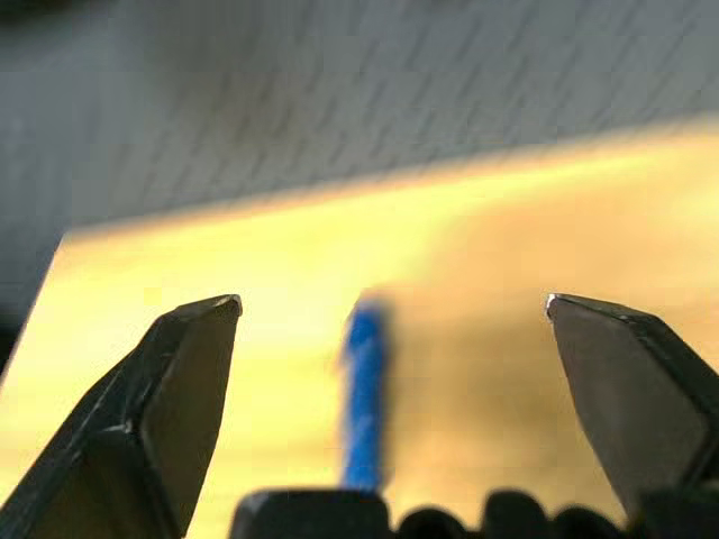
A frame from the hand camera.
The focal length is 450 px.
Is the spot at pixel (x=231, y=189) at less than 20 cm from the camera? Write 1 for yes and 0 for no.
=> 0
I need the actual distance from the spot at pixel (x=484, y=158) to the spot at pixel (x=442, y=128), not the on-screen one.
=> around 3.5 cm
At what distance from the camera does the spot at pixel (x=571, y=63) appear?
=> around 22.9 cm
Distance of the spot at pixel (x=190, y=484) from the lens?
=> around 7.1 cm
